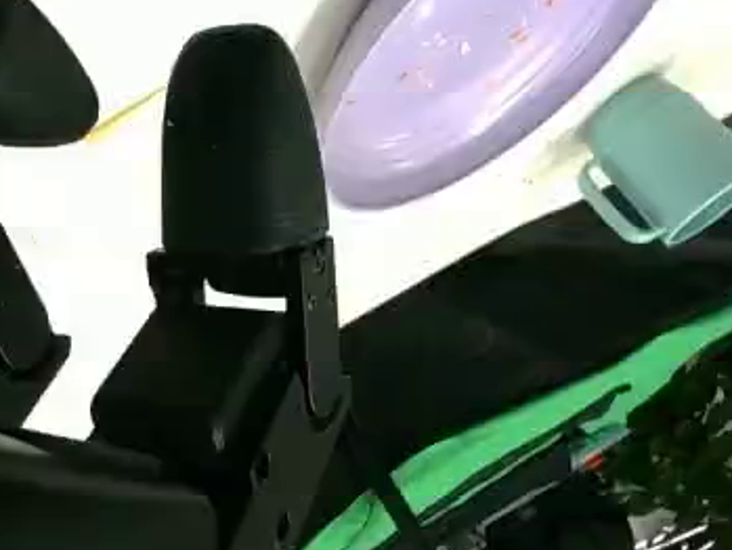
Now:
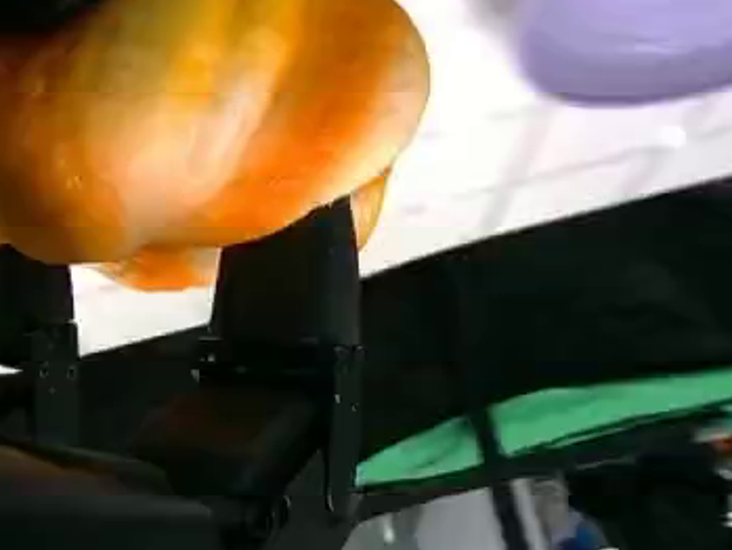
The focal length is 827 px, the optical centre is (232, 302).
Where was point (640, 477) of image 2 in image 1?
[546, 526]
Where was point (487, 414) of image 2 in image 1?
[389, 480]
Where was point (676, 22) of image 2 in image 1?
[417, 144]
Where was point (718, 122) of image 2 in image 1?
[475, 200]
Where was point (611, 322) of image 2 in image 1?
[462, 376]
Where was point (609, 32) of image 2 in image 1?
[377, 160]
